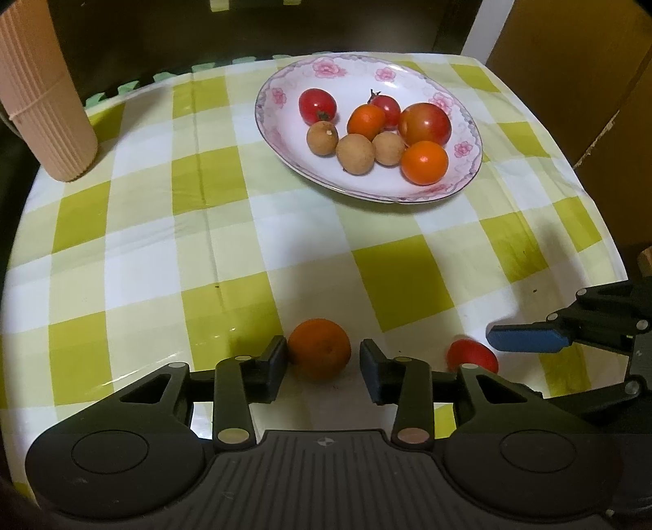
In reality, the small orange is 3.1cm wide.
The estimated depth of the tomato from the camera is 15.9cm.
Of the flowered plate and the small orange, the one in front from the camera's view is the small orange.
